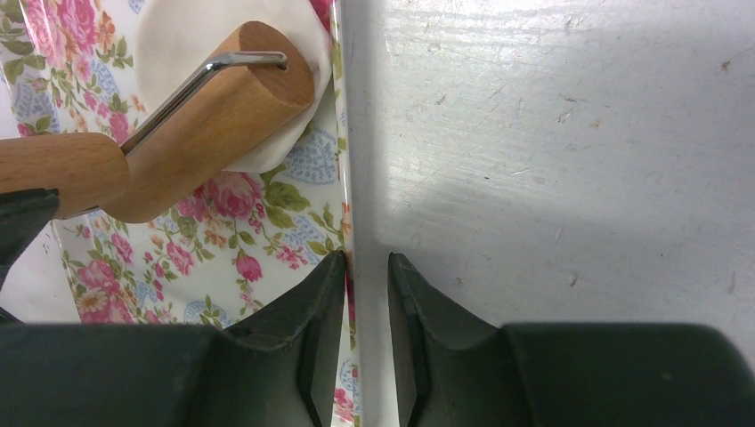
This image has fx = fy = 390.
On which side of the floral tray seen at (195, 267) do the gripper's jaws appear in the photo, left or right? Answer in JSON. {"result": "right"}
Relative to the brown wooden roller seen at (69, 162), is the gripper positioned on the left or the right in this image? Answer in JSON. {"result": "right"}
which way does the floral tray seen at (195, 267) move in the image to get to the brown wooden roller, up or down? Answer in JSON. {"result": "up"}
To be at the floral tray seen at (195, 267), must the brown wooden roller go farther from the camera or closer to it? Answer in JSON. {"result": "farther"}
